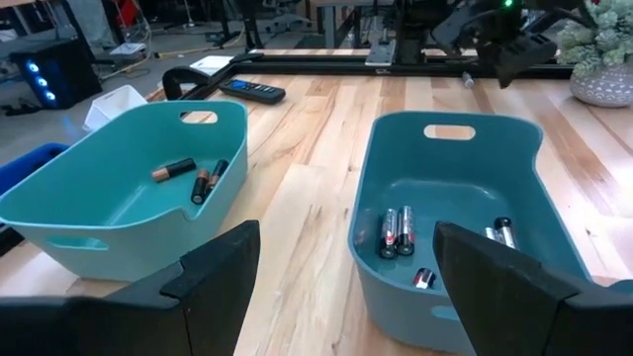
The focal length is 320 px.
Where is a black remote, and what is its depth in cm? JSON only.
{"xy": [260, 93], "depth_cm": 55.4}
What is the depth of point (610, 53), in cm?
41.0
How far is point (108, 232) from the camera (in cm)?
20.5
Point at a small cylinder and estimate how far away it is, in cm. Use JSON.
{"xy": [181, 167], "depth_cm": 38.4}
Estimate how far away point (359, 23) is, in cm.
267.6
